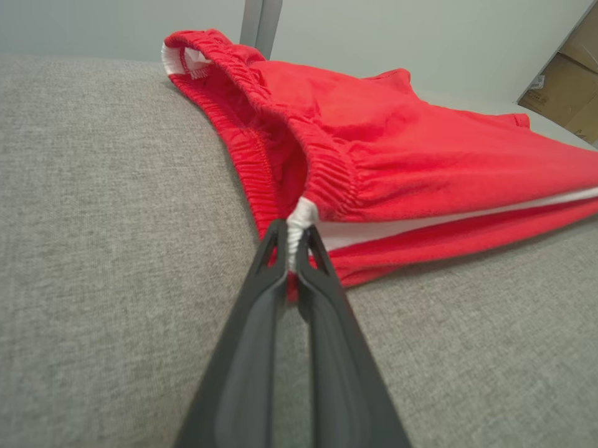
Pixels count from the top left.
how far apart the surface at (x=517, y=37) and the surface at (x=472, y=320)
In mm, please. Somewhere around 940 mm.
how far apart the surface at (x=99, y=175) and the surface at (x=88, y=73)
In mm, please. Somewhere around 96 mm.
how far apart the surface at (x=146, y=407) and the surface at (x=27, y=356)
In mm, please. Somewhere around 33 mm.
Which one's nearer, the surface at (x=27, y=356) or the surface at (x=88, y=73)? It's the surface at (x=27, y=356).
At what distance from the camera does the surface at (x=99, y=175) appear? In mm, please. Looks like 116 mm.
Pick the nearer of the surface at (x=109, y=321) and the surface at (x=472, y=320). The surface at (x=109, y=321) is closer.
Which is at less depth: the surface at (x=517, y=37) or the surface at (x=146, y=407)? It looks like the surface at (x=146, y=407) is nearer.
